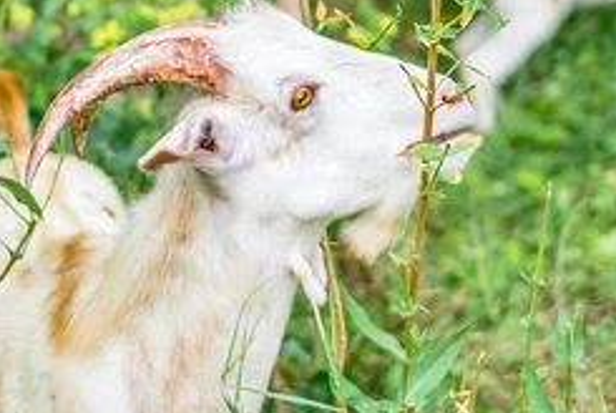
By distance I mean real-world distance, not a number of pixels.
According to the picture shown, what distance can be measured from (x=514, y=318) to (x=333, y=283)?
191 cm

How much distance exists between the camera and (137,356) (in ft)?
10.00

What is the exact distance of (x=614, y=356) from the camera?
4.61 m

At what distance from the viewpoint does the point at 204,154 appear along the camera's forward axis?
287 cm

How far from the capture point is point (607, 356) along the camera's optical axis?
4614 millimetres

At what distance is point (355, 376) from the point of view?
4412 millimetres

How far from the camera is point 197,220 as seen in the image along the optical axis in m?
3.00

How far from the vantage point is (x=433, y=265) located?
5.18 metres

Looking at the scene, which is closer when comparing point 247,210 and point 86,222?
point 247,210

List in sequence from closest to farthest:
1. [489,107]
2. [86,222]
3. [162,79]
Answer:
1. [162,79]
2. [86,222]
3. [489,107]

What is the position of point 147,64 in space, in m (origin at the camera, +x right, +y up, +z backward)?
(-0.28, 0.24, -2.82)

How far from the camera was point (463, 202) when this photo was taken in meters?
5.45

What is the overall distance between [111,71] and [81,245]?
2.34 ft

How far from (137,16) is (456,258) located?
129 centimetres

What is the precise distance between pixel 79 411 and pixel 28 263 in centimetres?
52

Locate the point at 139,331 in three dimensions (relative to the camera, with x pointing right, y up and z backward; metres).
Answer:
(-0.31, -0.23, -3.05)

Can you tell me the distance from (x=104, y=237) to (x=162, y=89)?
123 cm

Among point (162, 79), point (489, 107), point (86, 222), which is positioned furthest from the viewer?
point (489, 107)

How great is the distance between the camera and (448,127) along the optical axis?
9.70ft

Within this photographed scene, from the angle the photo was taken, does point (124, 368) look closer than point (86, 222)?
Yes

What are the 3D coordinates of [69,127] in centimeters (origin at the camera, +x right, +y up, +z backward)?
(-42, 14, -289)

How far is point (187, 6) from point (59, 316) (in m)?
1.69
